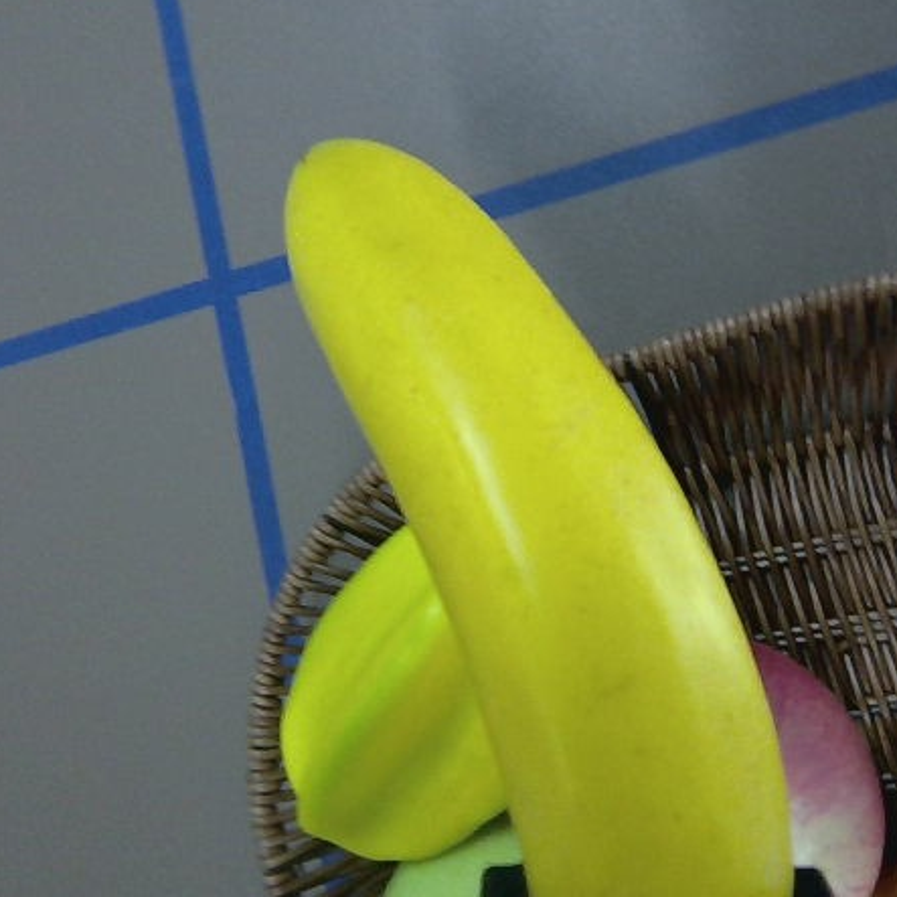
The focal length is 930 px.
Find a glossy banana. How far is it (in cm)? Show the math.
Position in the image: (604, 644)
Endpoints: (429, 568), (671, 473)
Span in the image = sqrt((671 - 429)^2 + (568 - 473)^2) = 260 px
True span ≈ 2.9 cm
Distance from the camera = focal length * true span / span in the image = 930 * 2.9 / 260 = 10.4 cm
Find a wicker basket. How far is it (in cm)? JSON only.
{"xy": [806, 416], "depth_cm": 26.4}
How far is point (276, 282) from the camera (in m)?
0.325
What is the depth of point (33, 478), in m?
0.347
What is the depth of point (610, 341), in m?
0.297
